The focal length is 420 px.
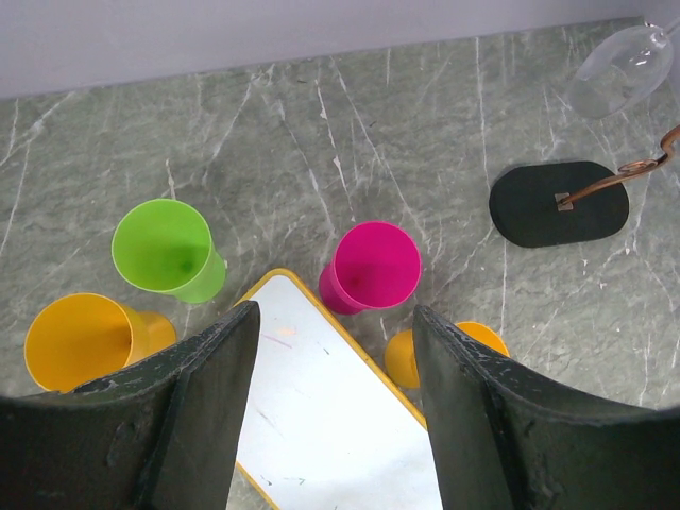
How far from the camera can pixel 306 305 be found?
400 mm

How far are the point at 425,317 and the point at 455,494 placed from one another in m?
0.048

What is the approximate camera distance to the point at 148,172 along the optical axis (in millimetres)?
533

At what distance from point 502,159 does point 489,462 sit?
0.617 meters

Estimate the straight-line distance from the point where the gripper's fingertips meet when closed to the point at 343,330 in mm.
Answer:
253

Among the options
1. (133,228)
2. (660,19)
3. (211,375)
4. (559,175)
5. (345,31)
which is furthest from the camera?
(660,19)

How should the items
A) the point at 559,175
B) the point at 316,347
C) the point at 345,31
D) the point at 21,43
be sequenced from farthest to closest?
the point at 559,175, the point at 345,31, the point at 21,43, the point at 316,347

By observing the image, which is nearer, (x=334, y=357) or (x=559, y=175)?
(x=334, y=357)

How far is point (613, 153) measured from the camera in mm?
654

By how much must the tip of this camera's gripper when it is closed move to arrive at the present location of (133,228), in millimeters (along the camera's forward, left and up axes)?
(223, 186, 45)

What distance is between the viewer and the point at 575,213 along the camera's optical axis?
0.604 meters

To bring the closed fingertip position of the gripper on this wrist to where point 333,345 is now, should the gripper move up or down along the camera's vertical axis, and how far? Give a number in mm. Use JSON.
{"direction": "down", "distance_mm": 66}

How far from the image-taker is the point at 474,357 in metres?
0.093

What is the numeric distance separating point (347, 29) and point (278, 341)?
0.430 m

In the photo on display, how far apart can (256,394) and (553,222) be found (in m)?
0.469

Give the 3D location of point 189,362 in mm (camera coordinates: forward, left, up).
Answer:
(89, 32, -23)

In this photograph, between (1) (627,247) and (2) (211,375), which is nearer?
(2) (211,375)

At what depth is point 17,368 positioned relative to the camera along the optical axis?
1.542 ft

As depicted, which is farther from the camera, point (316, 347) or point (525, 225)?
point (525, 225)

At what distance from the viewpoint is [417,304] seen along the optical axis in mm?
557

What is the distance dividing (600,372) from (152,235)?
0.607 metres

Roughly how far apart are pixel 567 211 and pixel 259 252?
445 mm

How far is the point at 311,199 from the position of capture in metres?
0.561

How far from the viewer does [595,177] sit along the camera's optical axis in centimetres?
62.0

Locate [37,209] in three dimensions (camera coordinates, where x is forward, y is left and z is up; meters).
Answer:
(0.504, 0.369, 0.059)

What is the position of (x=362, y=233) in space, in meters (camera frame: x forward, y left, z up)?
(0.408, -0.023, 0.024)

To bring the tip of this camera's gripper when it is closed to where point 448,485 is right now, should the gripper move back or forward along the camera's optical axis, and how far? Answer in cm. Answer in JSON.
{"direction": "back", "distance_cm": 5.3}
